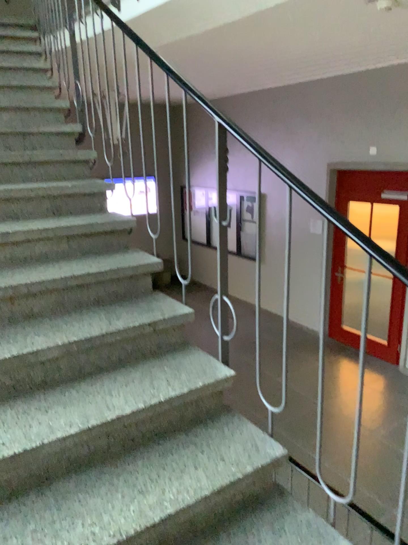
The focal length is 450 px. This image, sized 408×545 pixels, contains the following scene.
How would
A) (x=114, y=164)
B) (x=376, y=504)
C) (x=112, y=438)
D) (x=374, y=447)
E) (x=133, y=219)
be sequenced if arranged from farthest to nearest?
(x=374, y=447), (x=376, y=504), (x=114, y=164), (x=133, y=219), (x=112, y=438)

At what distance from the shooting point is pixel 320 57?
13.4 ft

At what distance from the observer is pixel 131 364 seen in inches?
70.7

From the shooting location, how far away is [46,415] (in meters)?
1.48

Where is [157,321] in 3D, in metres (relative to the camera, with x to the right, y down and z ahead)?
(-0.18, 0.22, 1.81)

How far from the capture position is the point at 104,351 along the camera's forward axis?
1.72 metres

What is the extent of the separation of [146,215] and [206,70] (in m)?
2.69

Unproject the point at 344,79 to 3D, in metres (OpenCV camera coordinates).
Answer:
(1.51, -2.00, 4.84)

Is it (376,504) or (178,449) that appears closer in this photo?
(178,449)

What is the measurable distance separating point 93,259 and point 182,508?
1.21 meters

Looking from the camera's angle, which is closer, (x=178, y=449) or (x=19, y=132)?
(x=178, y=449)

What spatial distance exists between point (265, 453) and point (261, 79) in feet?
13.9

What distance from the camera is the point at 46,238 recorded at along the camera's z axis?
2.15m

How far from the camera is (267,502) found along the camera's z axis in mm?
1515

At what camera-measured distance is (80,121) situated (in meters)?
2.94

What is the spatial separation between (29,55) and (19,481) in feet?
11.1

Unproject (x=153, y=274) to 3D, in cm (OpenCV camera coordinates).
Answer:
(-24, 4, 221)

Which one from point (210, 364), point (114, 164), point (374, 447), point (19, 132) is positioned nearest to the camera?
point (210, 364)

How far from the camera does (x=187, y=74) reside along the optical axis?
4449mm

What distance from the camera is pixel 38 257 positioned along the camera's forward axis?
2125mm

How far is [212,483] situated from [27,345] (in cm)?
81

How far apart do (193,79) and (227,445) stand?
4019 mm

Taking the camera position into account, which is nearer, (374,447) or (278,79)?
(374,447)
